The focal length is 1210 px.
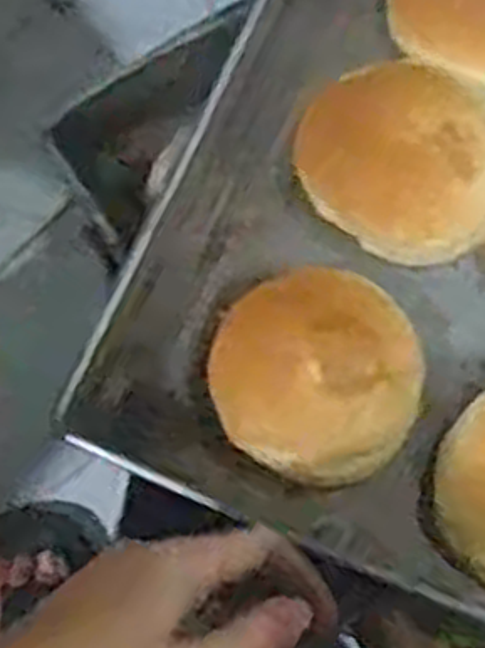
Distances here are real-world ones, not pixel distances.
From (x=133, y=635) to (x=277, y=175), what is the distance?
0.909 feet

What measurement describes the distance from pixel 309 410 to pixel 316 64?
190 mm

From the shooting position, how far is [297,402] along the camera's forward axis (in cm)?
53.7

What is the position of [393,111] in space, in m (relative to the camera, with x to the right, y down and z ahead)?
(0.072, -0.102, 0.573)

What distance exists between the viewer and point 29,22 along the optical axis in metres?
0.94

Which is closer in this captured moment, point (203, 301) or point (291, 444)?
point (291, 444)

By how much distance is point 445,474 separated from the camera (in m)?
0.55

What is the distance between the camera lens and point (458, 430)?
22.01 inches

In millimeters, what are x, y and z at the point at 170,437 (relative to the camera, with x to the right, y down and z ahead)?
(-35, 55, 588)

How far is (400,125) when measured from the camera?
572 mm

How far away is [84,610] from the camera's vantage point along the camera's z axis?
40.6 centimetres

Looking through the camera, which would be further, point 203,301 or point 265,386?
point 203,301

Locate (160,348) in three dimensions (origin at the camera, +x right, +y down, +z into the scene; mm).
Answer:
(-40, 12, 595)

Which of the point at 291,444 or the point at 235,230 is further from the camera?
the point at 235,230

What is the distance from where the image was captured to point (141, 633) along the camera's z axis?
15.97 inches

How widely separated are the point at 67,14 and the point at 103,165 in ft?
1.10

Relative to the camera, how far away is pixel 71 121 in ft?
2.08

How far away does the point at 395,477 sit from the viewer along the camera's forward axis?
0.58 metres

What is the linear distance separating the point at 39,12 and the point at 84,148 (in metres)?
0.34

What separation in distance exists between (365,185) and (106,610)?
264 mm

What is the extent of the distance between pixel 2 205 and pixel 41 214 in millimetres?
29
